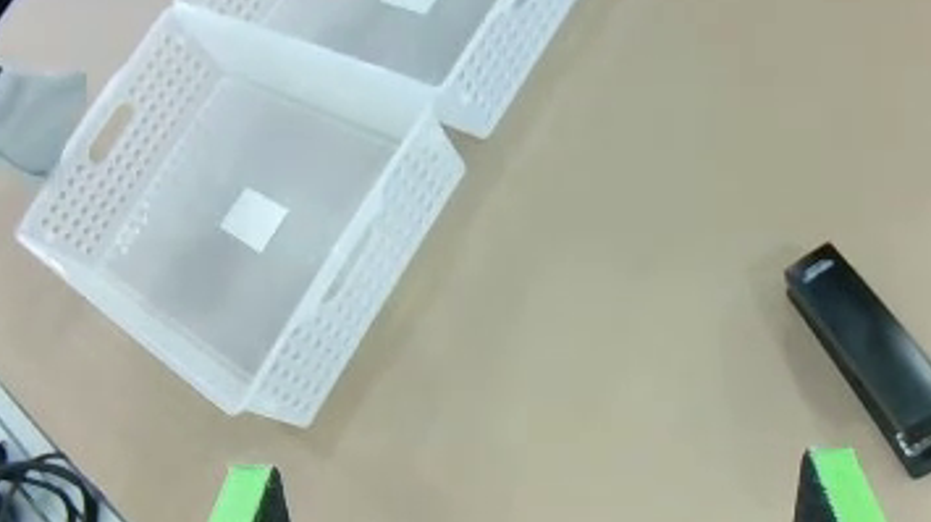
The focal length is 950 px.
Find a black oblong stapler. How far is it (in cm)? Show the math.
Location: (874, 350)
Endpoints: (844, 380), (909, 335)
Apparent size = sqrt((909 - 844)^2 + (380 - 335)^2) = 79 px
Physical size ≈ 3.6 cm
Depth = focal length * physical size / apparent size = 950 * 3.6 / 79 = 43.3 cm
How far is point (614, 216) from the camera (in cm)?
54.9
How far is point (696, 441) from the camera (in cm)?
47.2
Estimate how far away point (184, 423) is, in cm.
60.1
